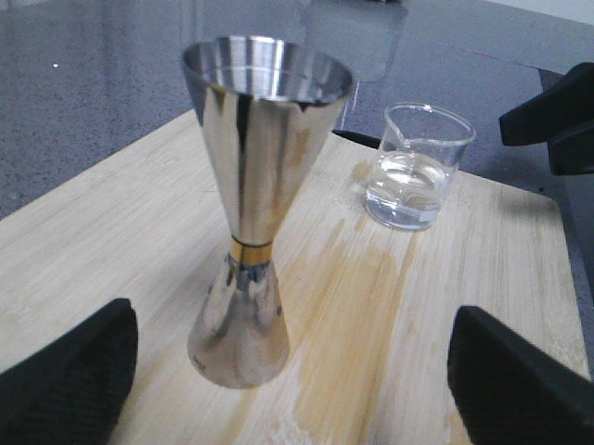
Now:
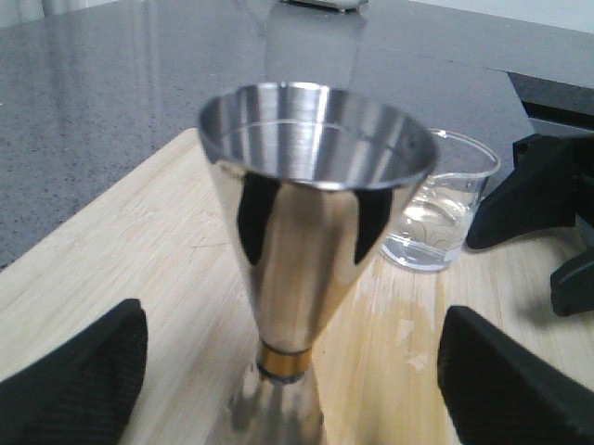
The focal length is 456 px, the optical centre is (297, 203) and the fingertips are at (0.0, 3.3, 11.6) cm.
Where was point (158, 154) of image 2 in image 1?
[184, 116]
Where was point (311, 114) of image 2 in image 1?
[270, 62]
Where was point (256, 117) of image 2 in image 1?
[228, 62]
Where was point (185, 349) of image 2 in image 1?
[186, 263]
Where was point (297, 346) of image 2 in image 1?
[257, 239]
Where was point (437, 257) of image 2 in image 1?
[413, 216]
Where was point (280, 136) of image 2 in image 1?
[247, 79]
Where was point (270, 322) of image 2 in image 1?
[236, 218]
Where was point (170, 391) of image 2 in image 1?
[169, 291]
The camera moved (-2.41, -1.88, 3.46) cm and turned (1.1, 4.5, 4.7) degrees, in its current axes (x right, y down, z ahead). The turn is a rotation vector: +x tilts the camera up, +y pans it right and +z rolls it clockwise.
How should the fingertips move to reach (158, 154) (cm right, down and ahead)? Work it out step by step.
In image 1: (184, 116)
Lens distortion: small
Without the rotation = (184, 116) rotated by (-1.1, -4.5, -4.7) degrees = (139, 134)
Shift in y = 134 - 154 = -20 px
Pixels from centre = 134 - 203 = -69 px
Depth = (focal length · move down - pixels from centre · move ahead) / shift = (456 · (-1.88) - (-69) · 3.46) / (-20) = (-857.28 - (-238.74)) / (-20) = -618.54 / (-20) = 30.9 cm
Right of the camera = (x - centre x) · depth / focal length = (158 - 297) · 30.9 / 456 = -9.4 cm
Down from the camera = (y - centre y) · depth / focal length = (154 - 203) · 30.9 / 456 = -3.3 cm
Offset = (right, down, depth) - fingertips = (-9.4, -3.3, 30.9) - (0.0, 3.3, 11.6) = (-9.4, -6.6, 19.3) cm
Between the fingers? no
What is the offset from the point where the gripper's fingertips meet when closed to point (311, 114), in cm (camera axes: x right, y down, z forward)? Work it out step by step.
In image 1: (270, 62)
Lens distortion: small
Without the rotation = (270, 62) rotated by (-1.1, -4.5, -4.7) degrees = (223, 75)
Shift in x = 223 - 311 = -88 px
Pixels from centre = 223 - 297 = -74 px
Depth = (focal length · move right - pixels from centre · move ahead) / shift = (456 · (-2.41) - (-74) · 3.46) / (-88) = (-1098.96 - (-256.04)) / (-88) = -842.92 / (-88) = 9.6 cm
Right of the camera = (x - centre x) · depth / focal length = (311 - 297) · 9.6 / 456 = 0.3 cm
Down from the camera = (y - centre y) · depth / focal length = (114 - 203) · 9.6 / 456 = -1.9 cm
Offset = (right, down, depth) - fingertips = (0.3, -1.9, 9.6) - (0.0, 3.3, 11.6) = (0.3, -5.2, -2.0) cm
Between the fingers? no
